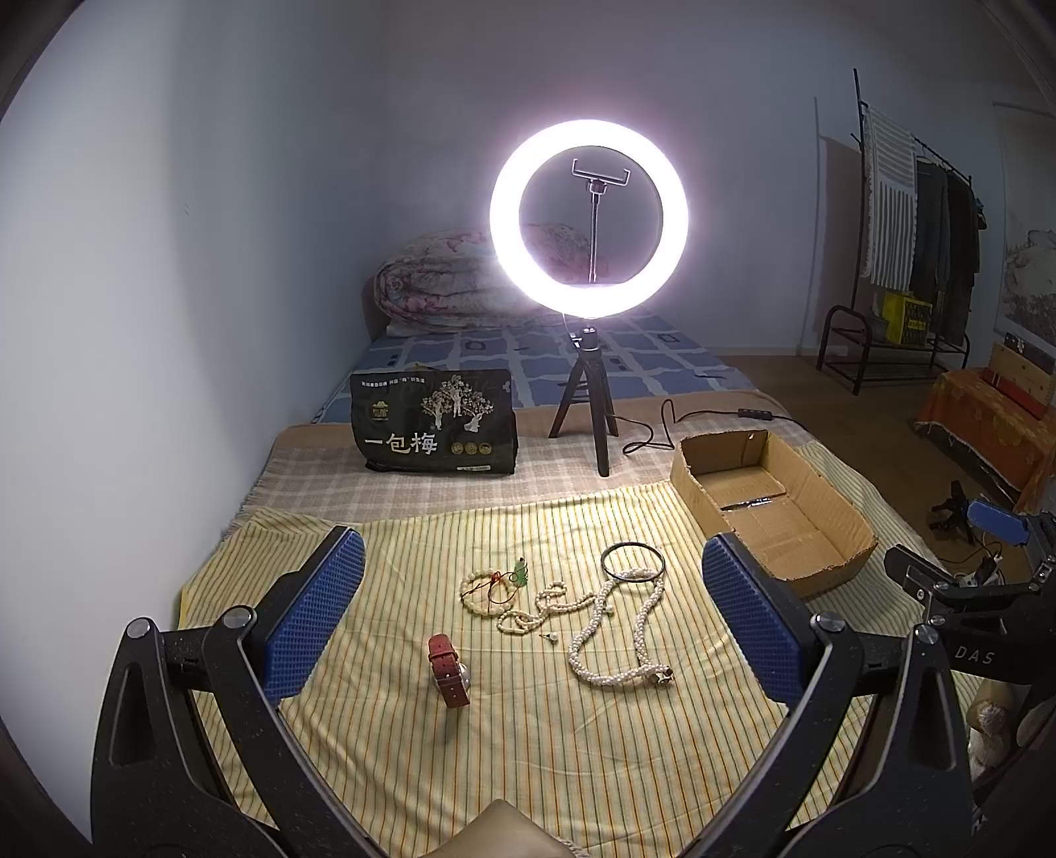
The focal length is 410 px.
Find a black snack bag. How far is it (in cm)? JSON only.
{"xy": [436, 429], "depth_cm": 54.6}
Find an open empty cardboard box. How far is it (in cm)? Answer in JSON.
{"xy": [769, 509], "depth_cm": 45.3}
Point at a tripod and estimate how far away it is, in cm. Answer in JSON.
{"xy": [590, 361], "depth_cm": 54.8}
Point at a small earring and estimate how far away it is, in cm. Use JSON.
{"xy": [550, 637], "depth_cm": 33.1}
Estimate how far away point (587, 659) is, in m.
0.31
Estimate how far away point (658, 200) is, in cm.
45.6
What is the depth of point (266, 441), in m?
0.59
